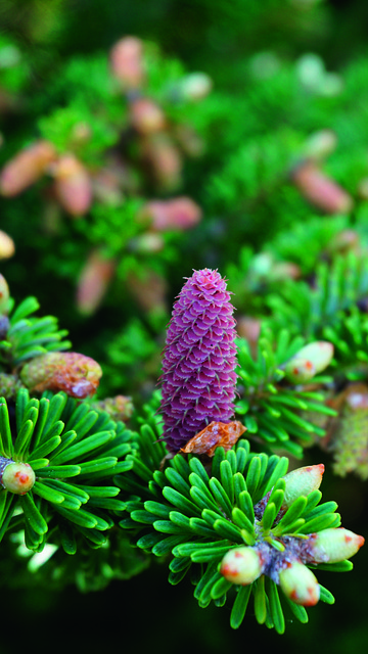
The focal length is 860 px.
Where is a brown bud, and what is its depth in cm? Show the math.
Pixel: (62, 374)
Endpoints: (20, 371), (100, 376)
Span in pixels = sqrt((100 - 20)^2 + (376 - 371)^2) = 80 px
Actual span: about 2.5 cm
Depth = focal length * actual span / span in pixels = 860 * 2.5 / 80 = 26.9 cm
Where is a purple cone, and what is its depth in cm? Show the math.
Pixel: (199, 360)
Endpoints: (183, 446), (210, 270)
Span in pixels = sqrt((210 - 183)^2 + (446 - 270)^2) = 178 px
Actual span: about 5.1 cm
Depth = focal length * actual span / span in pixels = 860 * 5.1 / 178 = 24.6 cm
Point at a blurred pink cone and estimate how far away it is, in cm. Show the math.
Pixel: (93, 282)
Endpoints: (84, 313), (100, 253)
Span in pixels = sqrt((100 - 84)^2 + (313 - 253)^2) = 62 px
Actual span: about 2.7 cm
Depth = focal length * actual span / span in pixels = 860 * 2.7 / 62 = 37.5 cm
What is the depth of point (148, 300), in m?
0.398
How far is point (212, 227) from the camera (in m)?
0.440
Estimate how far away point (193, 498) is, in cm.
24.1
